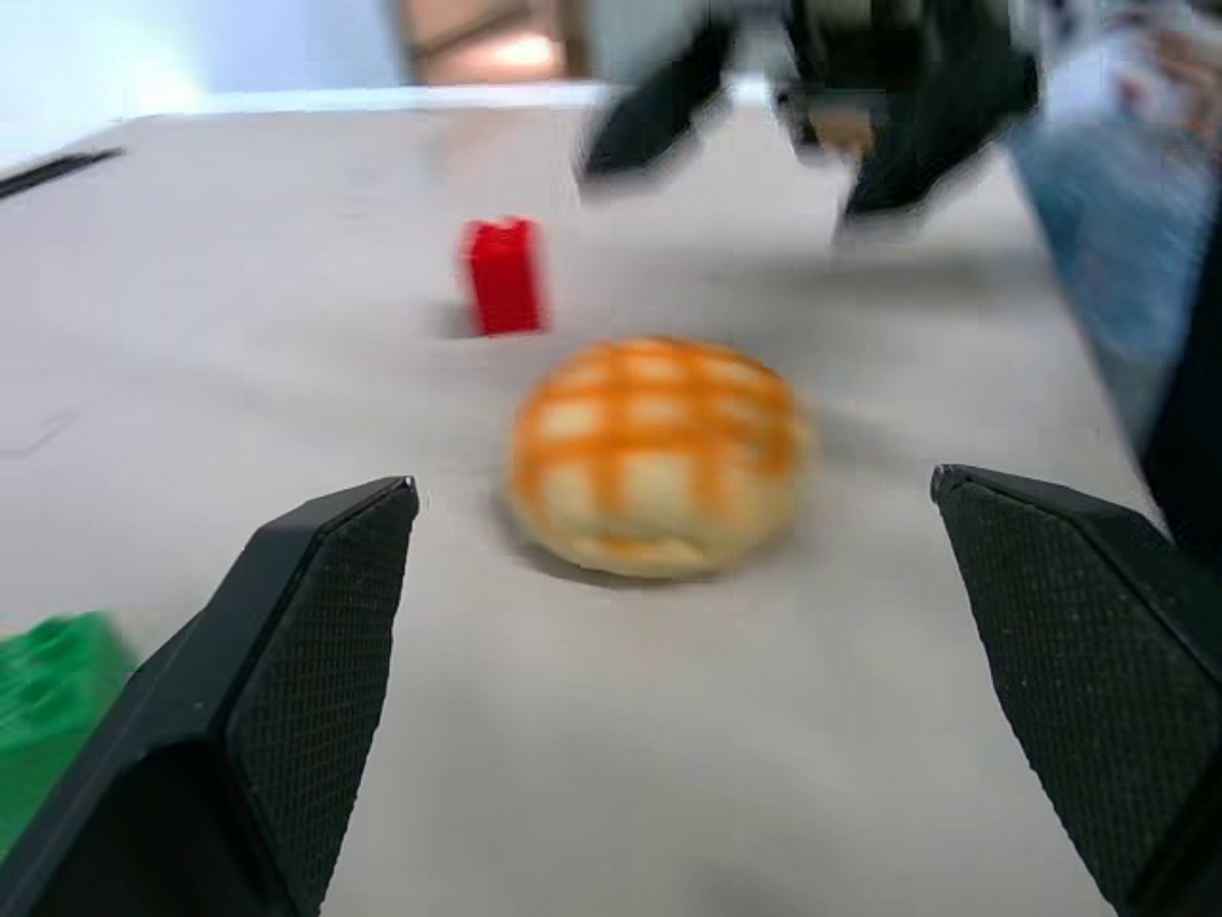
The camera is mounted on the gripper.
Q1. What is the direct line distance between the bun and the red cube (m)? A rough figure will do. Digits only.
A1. 0.14

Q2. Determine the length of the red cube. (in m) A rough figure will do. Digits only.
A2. 0.05

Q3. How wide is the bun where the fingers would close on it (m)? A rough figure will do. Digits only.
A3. 0.09

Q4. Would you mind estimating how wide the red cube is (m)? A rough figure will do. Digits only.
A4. 0.03

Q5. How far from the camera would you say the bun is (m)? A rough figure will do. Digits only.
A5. 0.20

